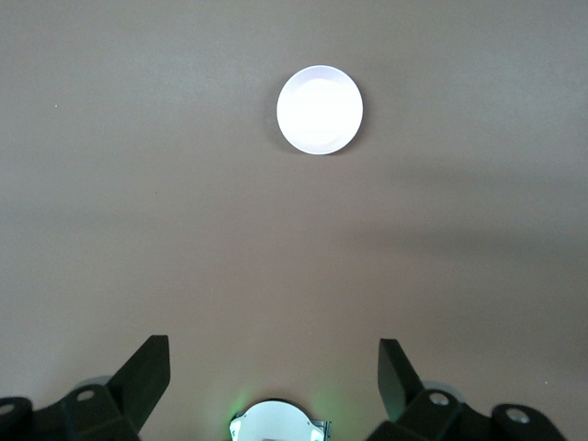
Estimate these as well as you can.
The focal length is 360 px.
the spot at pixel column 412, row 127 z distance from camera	532 mm
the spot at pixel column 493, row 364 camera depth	629 mm
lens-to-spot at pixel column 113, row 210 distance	616 mm
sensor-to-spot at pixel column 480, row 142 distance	529 mm
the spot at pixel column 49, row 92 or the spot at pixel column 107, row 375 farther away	the spot at pixel column 107, row 375
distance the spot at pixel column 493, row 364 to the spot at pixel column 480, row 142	392 mm
